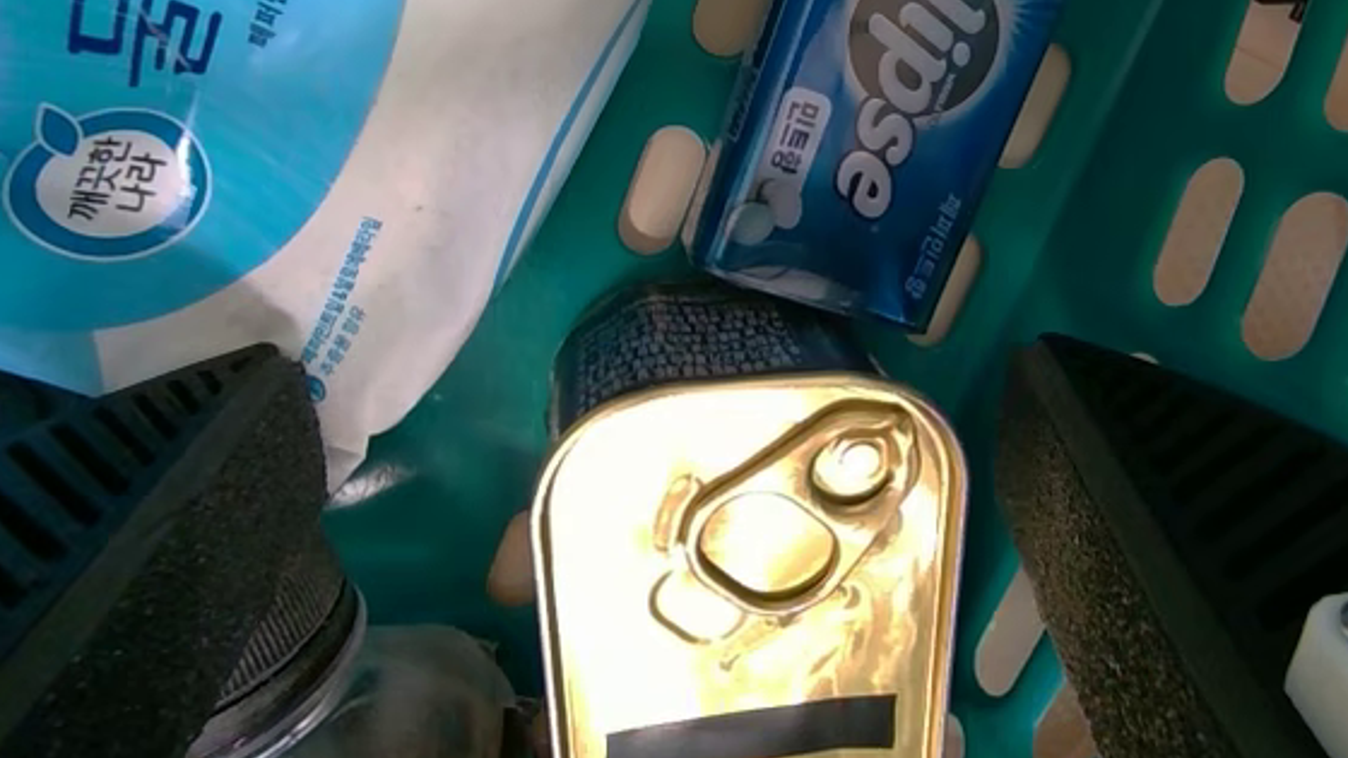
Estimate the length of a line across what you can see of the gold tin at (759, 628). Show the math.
Actual span ≈ 5.7 cm
Edges: (542, 628), (952, 628)
Span in pixels = 952 − 542 = 410 px
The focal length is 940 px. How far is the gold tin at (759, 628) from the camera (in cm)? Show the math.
Depth = focal length × actual span ÷ span in pixels = 940 × 5.7 ÷ 410 = 13.1 cm
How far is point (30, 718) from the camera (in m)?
0.064
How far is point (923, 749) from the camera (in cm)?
14.0
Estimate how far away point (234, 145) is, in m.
0.101
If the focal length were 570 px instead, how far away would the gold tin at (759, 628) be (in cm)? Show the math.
Depth = focal length × actual span ÷ span in pixels = 570 × 5.7 ÷ 410 = 7.9 cm
